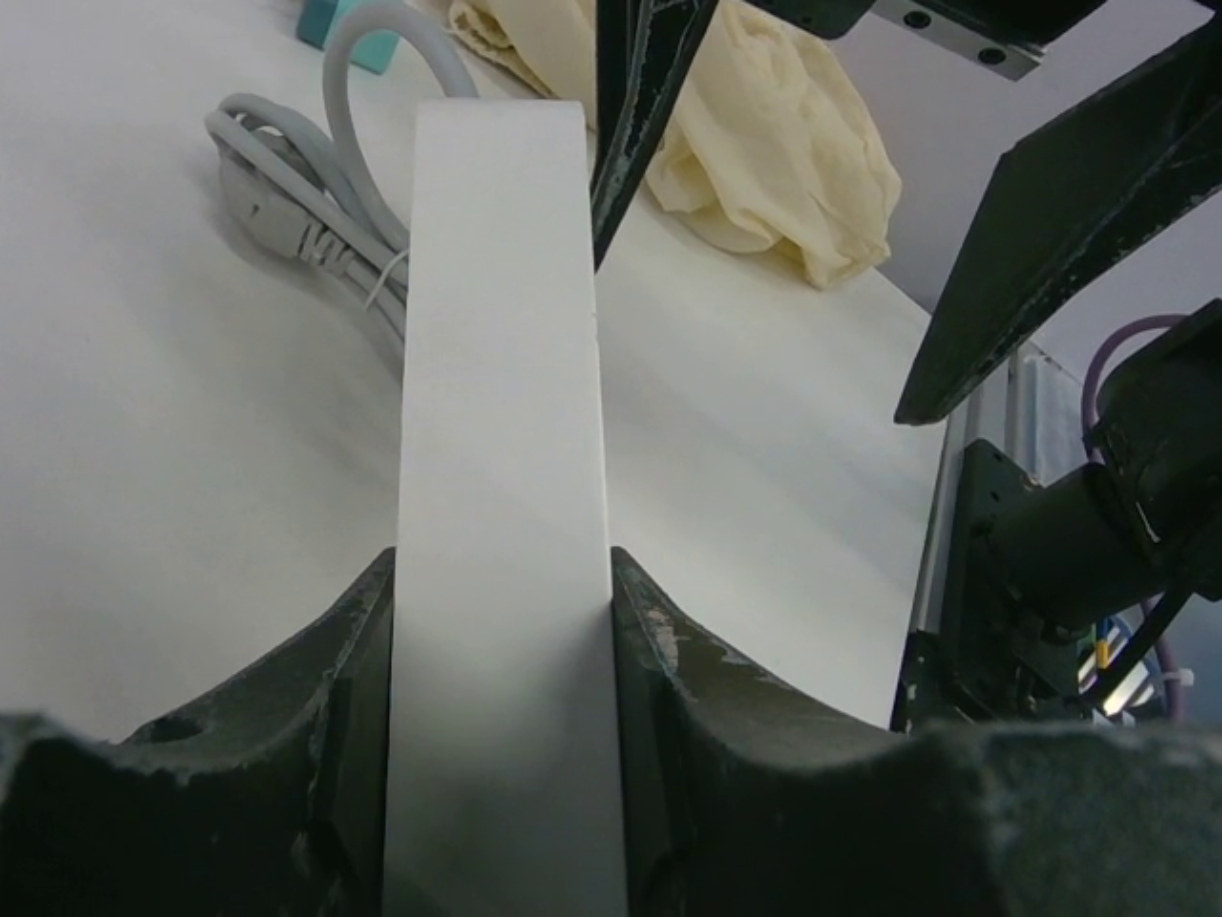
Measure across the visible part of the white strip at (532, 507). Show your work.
Real size ≈ 2.9 cm
Edges: (400, 507), (604, 507)
Size in the image = 604 − 400 = 204 px
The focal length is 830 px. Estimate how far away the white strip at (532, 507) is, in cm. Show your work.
Depth = focal length × real size / size in the image = 830 × 2.9 / 204 = 11.8 cm
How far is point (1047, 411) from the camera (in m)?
0.563
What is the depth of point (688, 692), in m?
0.084
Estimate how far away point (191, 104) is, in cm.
32.8
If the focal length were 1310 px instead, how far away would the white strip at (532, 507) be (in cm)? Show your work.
Depth = focal length × real size / size in the image = 1310 × 2.9 / 204 = 18.6 cm
